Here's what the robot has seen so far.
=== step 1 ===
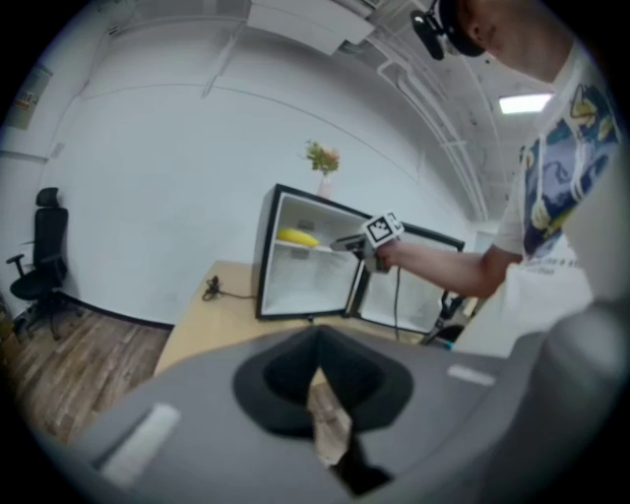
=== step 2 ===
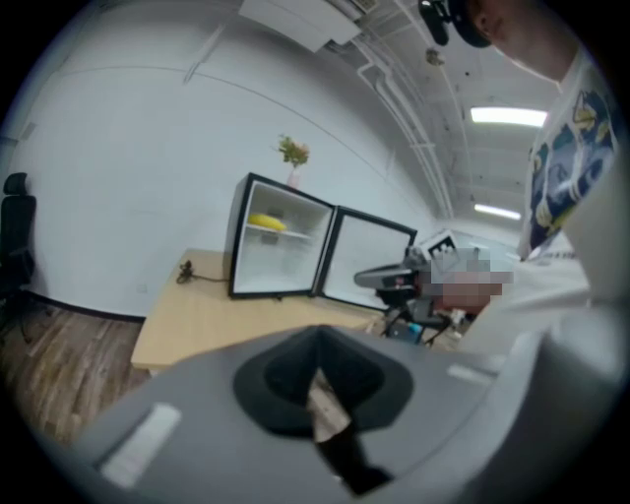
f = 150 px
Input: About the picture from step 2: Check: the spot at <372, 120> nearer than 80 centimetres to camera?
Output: No
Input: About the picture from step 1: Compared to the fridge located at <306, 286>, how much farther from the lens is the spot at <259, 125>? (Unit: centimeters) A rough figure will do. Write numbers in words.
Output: Fourteen centimetres
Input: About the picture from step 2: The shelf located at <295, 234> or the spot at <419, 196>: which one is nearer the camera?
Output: The shelf located at <295, 234>
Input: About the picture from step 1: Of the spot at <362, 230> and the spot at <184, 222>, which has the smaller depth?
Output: The spot at <362, 230>
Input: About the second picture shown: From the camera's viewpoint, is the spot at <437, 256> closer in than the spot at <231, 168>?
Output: Yes
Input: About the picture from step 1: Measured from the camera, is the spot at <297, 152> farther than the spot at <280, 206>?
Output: Yes
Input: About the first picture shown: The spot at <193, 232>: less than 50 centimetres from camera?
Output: No
